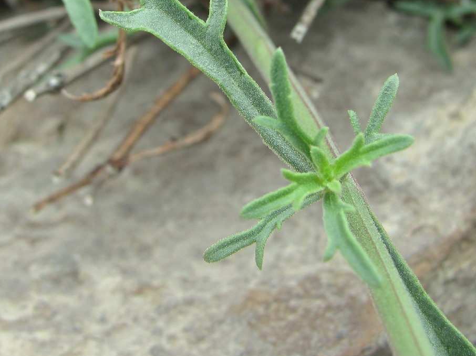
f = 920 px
Let me check the distance from the surface at (x=423, y=230) to the lobed leaf at (x=186, y=30). Answer in cm. Round it. Tell me briefly. Around 5cm, point to point.
need distance the surface at (x=443, y=92) to the dead branch at (x=126, y=142)
Answer in cm. Round it. Tell me briefly. ~6cm
Need to know the nearer one: the dead branch at (x=126, y=142) or the lobed leaf at (x=186, y=30). Answer in a sentence. That's the lobed leaf.
Find the depth of the surface at (x=423, y=230). Answer in cm. Round it. Tell me briefly. About 15cm from the camera.
Where along the depth axis is the surface at (x=443, y=92), counting from the camera in cm? Round it. Tell me briefly. Somewhere near 16cm.
How far from the camera would you say the surface at (x=435, y=95) is in cm? Round it. Answer in a sentence. I'd estimate 16cm.
